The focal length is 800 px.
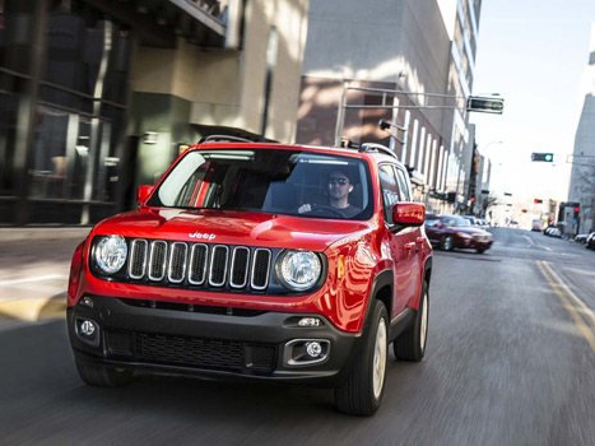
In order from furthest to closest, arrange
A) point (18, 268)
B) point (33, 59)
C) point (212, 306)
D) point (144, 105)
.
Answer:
1. point (144, 105)
2. point (33, 59)
3. point (18, 268)
4. point (212, 306)

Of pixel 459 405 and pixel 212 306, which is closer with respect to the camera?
pixel 212 306

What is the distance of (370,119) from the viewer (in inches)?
2210

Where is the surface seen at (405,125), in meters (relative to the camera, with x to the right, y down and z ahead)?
(8.30, -7.47, 61.60)

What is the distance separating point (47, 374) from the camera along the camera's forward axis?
5651mm

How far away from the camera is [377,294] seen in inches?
206

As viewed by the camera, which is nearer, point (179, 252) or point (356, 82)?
point (179, 252)

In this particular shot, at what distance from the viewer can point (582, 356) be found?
8347mm

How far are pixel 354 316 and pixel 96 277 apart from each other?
1532mm

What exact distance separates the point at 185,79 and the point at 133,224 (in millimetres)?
20619

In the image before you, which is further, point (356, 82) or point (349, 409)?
point (356, 82)

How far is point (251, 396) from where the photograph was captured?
5.30 metres

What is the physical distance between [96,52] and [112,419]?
51.9ft

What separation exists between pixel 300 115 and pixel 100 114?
126 ft

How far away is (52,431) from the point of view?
4231mm

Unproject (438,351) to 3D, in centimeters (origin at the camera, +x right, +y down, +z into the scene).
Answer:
(140, 127, 796)

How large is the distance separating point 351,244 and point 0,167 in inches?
489

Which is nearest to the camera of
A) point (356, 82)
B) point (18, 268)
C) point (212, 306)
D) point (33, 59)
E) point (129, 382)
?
point (212, 306)

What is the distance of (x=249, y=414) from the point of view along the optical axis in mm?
4862

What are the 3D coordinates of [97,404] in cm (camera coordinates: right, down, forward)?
(-121, 110, 482)

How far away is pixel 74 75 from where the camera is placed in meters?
18.2

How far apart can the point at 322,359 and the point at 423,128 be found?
235 feet

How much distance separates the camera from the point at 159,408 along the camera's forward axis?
484cm
